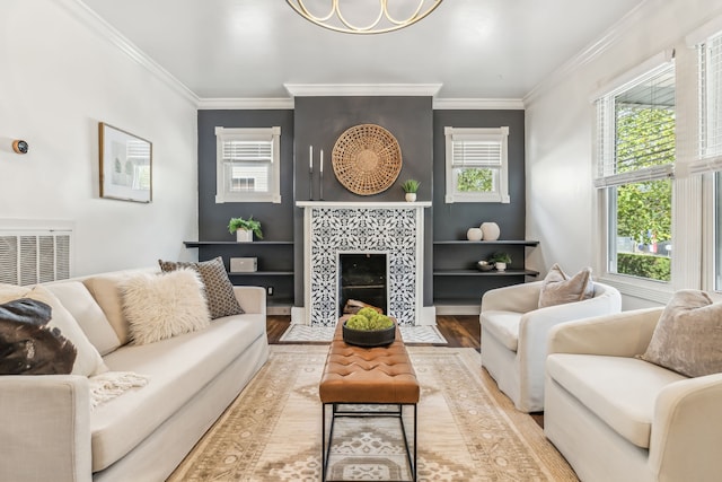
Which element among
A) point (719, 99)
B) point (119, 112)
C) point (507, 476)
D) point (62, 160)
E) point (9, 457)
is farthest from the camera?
point (119, 112)

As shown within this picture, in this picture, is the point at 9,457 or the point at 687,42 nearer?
the point at 9,457

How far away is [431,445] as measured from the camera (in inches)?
82.4

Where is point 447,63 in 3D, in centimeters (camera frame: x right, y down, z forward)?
(88, -180, 400)

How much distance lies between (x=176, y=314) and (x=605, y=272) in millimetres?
3532

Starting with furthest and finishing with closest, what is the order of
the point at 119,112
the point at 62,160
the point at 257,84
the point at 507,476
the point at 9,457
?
the point at 257,84
the point at 119,112
the point at 62,160
the point at 507,476
the point at 9,457

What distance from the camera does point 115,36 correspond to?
3.34 metres

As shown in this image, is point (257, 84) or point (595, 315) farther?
point (257, 84)

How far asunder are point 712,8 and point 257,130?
4458 millimetres

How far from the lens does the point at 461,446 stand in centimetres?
208

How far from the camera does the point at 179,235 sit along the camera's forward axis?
4762mm

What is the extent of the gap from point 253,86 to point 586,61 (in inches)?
139

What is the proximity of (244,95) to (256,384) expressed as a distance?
3.61m

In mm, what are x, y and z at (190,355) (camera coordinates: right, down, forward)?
(-941, 628, 2164)

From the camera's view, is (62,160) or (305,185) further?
(305,185)

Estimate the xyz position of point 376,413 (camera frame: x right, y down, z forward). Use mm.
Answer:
(88, 997, 2270)

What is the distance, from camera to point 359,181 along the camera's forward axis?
4773 millimetres

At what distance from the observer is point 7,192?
2381mm

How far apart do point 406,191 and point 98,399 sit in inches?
145

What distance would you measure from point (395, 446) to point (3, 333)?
177 cm

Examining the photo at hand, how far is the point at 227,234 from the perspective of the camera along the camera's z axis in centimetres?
525

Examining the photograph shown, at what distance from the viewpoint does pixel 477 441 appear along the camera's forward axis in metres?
2.13

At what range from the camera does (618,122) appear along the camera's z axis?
338 centimetres
